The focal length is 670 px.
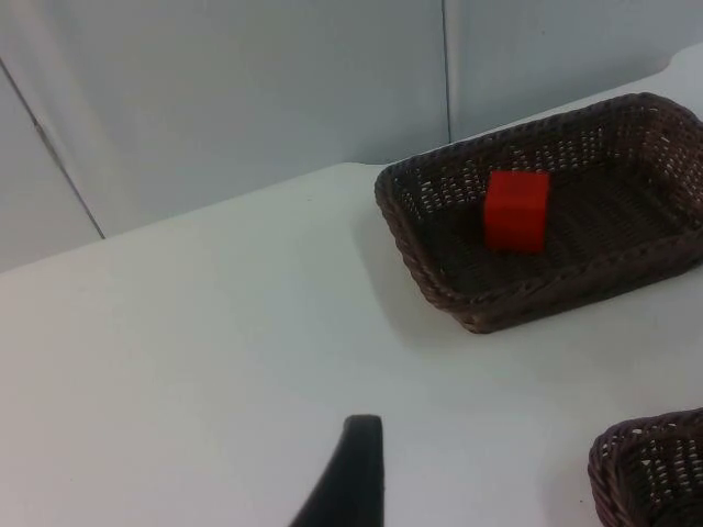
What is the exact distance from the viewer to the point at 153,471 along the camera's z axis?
1.692 ft

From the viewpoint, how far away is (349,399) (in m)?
0.534

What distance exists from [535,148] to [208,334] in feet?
1.130

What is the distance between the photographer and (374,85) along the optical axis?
0.691 meters

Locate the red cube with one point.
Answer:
(516, 210)

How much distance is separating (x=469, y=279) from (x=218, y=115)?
0.292 metres

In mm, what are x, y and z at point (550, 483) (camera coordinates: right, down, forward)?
(133, 142, 465)

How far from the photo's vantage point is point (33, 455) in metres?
0.541

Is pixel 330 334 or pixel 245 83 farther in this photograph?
pixel 245 83

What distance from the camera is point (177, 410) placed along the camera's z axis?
0.551 metres

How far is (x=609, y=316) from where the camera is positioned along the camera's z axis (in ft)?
1.812

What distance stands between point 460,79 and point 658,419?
1.416ft

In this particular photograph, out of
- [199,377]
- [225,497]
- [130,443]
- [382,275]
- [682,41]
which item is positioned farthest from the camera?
[682,41]

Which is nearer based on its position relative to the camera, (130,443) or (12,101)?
(130,443)

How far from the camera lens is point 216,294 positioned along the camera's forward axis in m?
0.635

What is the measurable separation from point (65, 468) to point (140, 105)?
323 mm

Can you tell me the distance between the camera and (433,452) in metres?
0.493

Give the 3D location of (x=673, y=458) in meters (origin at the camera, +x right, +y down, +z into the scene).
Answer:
(0.198, 0.114, 0.424)
